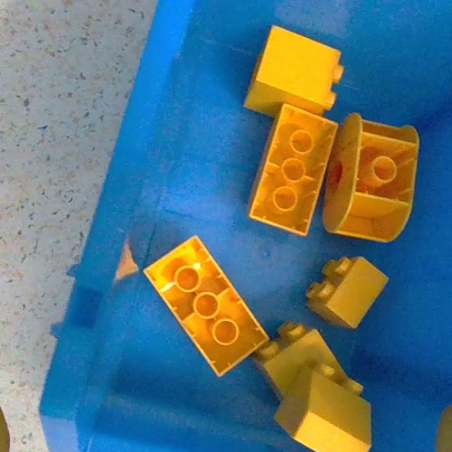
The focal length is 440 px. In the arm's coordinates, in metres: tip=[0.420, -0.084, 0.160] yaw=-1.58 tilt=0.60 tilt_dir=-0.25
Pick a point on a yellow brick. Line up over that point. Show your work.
Yellow brick: at (297, 72)
Spot straight below the gripper: (178, 360)
Offset right in the picture: about 0.056 m
Offset up in the picture: about 0.148 m
Picture right, in the arm's axes = (cos(yaw), sin(yaw)) = (cos(-1.58), sin(-1.58)) = (-0.009, -1.000)
Picture up, in the arm's axes = (-sin(yaw), cos(yaw)) = (1.000, -0.009)
Move = offset right * picture right + offset up * picture up = 0.056 * (-0.009, -1.000) + 0.148 * (1.000, -0.009) = (0.147, -0.057) m
Target = tip + move = (0.420, -0.084) + (0.147, -0.057) = (0.567, -0.141) m
Distance to move = sqrt(0.147^2 + (-0.057)^2) = 0.158 m
Lined up before moving (within 0.02 m)? 0.158 >= 0.02, so no
